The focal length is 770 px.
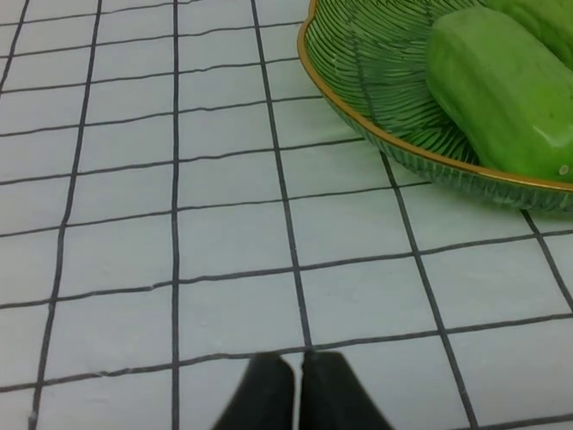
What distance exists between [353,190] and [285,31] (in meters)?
0.146

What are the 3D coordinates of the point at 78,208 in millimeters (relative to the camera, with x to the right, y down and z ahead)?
(-91, -3, 337)

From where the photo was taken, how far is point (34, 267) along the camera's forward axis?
31.1 cm

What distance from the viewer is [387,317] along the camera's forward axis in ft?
0.912

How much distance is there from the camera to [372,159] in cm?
34.7

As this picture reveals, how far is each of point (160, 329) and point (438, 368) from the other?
0.100 meters

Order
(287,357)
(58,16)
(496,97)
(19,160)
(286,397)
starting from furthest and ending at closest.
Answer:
(58,16) > (19,160) > (496,97) > (287,357) > (286,397)

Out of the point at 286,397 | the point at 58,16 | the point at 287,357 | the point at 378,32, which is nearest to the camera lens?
the point at 286,397

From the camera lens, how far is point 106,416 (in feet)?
0.838

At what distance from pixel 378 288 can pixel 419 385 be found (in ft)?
0.147

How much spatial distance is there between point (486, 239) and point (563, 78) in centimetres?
6.8

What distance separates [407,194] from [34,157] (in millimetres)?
177

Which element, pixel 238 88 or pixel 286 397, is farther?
pixel 238 88

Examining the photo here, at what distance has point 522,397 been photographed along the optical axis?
25.0 centimetres

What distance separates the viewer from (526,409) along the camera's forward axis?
24.6 centimetres

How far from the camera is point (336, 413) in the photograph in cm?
9.5

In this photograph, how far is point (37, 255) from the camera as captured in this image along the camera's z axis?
316 mm

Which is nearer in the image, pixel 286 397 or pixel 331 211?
pixel 286 397

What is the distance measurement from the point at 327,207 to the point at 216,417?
0.356 feet

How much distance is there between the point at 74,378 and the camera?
0.268 metres

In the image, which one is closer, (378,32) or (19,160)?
(19,160)

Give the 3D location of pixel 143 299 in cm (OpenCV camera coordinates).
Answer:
(-5.4, 3.2, 29.4)

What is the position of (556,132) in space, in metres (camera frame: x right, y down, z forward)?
(0.099, -0.030, 0.287)
